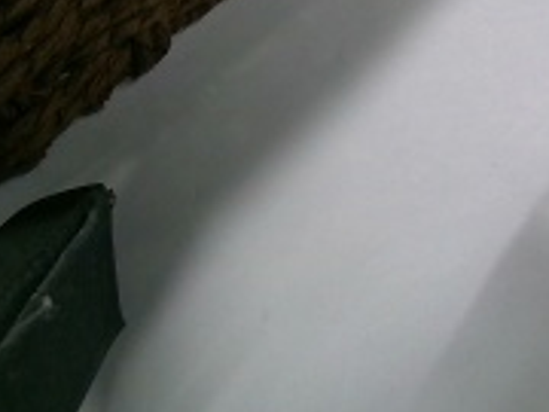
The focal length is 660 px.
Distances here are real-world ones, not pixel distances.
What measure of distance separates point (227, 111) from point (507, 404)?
6.6cm

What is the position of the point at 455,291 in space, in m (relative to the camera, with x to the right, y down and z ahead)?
(0.028, 0.013, 0.103)

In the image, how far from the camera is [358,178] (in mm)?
112

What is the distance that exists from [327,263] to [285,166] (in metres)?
0.02

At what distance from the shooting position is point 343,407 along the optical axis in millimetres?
96

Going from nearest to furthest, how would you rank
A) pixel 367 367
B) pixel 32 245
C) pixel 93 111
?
pixel 32 245, pixel 367 367, pixel 93 111

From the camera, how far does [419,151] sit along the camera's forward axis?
0.374 ft

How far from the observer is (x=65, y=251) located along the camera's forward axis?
76mm

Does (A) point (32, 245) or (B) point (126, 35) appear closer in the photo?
(A) point (32, 245)

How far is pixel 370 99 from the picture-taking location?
11.9cm

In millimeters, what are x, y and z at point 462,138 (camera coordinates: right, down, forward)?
(33, -12, 115)

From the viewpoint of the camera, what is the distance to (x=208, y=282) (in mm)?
105

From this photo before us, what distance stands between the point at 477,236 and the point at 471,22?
4.6cm

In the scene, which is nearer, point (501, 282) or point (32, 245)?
point (32, 245)

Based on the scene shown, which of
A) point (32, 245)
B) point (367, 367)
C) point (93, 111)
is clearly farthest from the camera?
point (93, 111)

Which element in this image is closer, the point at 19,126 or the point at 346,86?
the point at 19,126

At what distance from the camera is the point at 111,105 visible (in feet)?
0.39

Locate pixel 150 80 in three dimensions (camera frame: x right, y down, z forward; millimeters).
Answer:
(-22, -23, 122)

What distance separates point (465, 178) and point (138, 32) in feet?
0.20

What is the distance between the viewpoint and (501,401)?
0.312 ft

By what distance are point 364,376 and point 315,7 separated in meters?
0.07

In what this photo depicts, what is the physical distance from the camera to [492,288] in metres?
0.10
